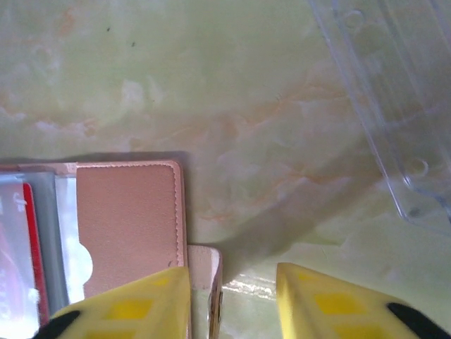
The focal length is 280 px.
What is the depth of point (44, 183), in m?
0.150
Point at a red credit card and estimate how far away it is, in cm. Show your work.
Position in the image: (24, 304)
Edge pixels: (24, 183), (24, 324)
Size in the image = 324 − 183 = 141 px
True size ≈ 8.3 cm
Depth = focal length × true size / size in the image = 280 × 8.3 / 141 = 16.5 cm
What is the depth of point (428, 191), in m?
0.103
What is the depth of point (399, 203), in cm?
10.6
